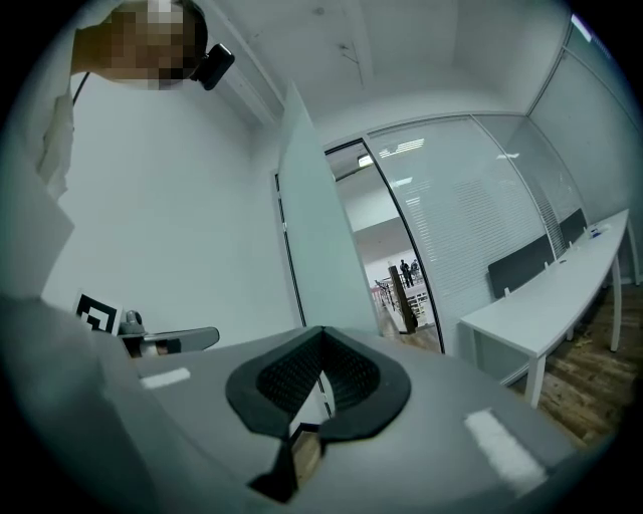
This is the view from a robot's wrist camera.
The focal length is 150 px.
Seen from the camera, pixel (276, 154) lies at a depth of 1.37 m.
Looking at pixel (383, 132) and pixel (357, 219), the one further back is pixel (357, 219).
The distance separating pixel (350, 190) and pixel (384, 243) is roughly 1.30 m.
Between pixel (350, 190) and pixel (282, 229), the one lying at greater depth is pixel (350, 190).
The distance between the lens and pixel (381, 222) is 2.75 m.
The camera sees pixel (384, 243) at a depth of 2.78 m.
